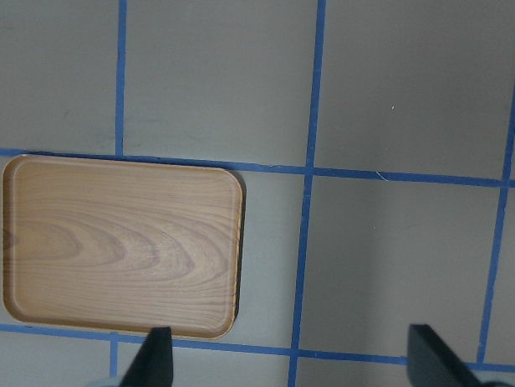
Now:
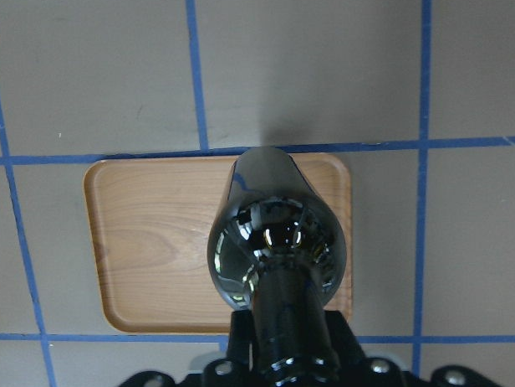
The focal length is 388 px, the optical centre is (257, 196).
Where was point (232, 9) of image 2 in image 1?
[155, 39]
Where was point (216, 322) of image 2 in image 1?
[108, 320]
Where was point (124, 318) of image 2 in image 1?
[22, 308]
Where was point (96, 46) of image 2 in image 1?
[35, 55]
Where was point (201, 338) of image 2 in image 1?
[95, 336]
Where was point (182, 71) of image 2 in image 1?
[107, 85]
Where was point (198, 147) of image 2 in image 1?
[113, 153]
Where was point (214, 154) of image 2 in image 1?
[126, 160]
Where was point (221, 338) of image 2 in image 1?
[113, 336]
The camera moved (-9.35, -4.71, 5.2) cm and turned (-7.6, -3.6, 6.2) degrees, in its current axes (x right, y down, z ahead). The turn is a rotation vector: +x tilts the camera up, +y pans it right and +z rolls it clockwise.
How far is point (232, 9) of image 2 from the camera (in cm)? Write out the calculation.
In image 1: (155, 39)
Lens distortion: small
Without the rotation = (155, 39) rotated by (7.6, 3.6, -6.2) degrees = (155, -10)
Disparity in x = 155 − 232 = -77 px
Pixels from centre = 155 − 257 = -102 px
Depth = (focal length × move right − pixels from centre × move ahead) / disparity = (388 × (-9.35) − (-102) × 5.2) / (-77) = (-3627.8 − (-530.4)) / (-77) = -3097.4 / (-77) = 40.2 cm
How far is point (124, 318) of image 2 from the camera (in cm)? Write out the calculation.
In image 1: (22, 308)
Lens distortion: small
Without the rotation = (22, 308) rotated by (7.6, 3.6, -6.2) degrees = (71, 273)
Disparity in x = 71 − 124 = -53 px
Pixels from centre = 71 − 257 = -186 px
Depth = (focal length × move right − pixels from centre × move ahead) / disparity = (388 × (-9.35) − (-186) × 5.2) / (-53) = (-3627.8 − (-967.2)) / (-53) = -2660.6 / (-53) = 50.2 cm
